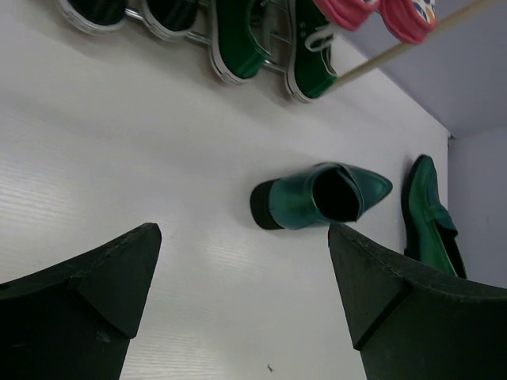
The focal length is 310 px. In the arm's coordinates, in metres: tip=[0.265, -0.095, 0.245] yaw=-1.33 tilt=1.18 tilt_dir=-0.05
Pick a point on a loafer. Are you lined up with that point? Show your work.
Loafer: at (325, 194)
Where the gripper would land if it went straight down: (128, 244)
Offset right in the picture ≈ 0.266 m
Offset up in the picture ≈ 0.077 m
Picture right, in the arm's axes = (cos(yaw), sin(yaw)) = (cos(-1.33), sin(-1.33)) = (0.238, -0.971)
Picture up, in the arm's axes = (-sin(yaw), cos(yaw)) = (0.971, 0.238)
Move = offset right × picture right + offset up × picture up = 0.266 × (0.238, -0.971) + 0.077 × (0.971, 0.238) = (0.138, -0.240) m
Target = tip + move = (0.265, -0.095) + (0.138, -0.240) = (0.403, -0.335) m
Distance to move = √(0.138² + (-0.240)²) = 0.277 m
Lined up (within 0.02 m)? 0.277 ≥ 0.02, so no
